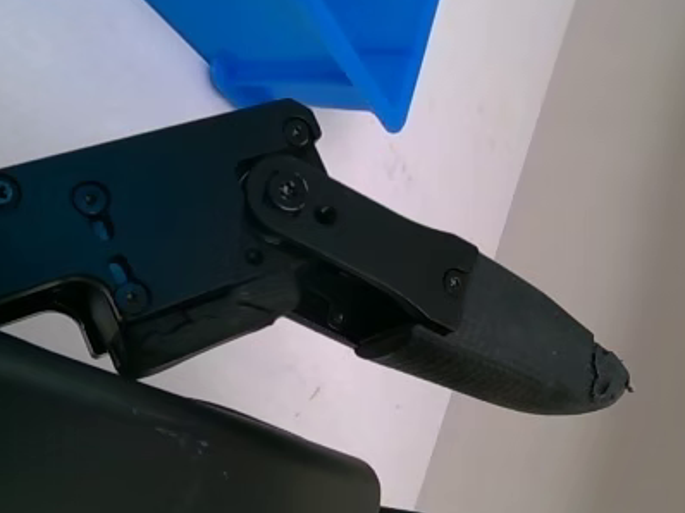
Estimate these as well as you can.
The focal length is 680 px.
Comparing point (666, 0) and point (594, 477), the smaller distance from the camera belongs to point (594, 477).
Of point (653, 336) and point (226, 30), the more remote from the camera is point (653, 336).
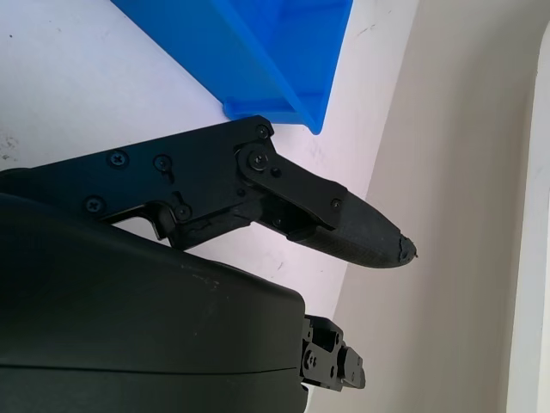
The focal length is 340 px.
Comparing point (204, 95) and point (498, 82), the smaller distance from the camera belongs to point (204, 95).
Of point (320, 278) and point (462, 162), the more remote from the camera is point (462, 162).
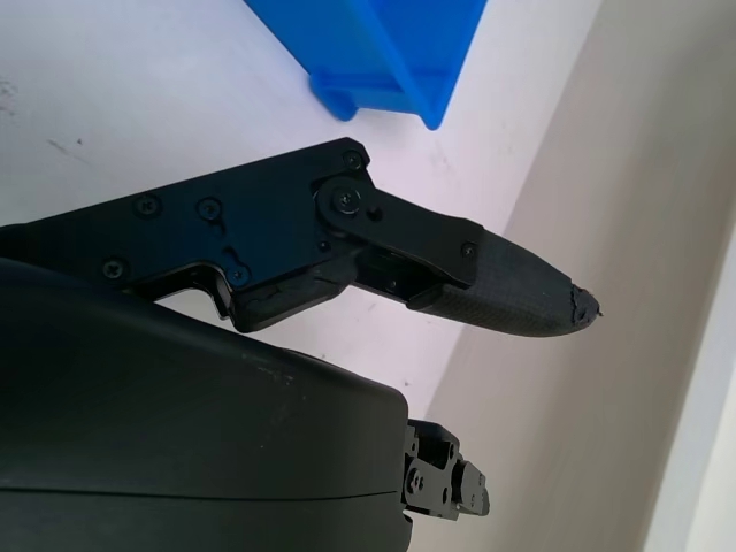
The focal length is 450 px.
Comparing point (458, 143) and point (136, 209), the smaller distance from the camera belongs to point (136, 209).
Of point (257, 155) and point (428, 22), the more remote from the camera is point (428, 22).
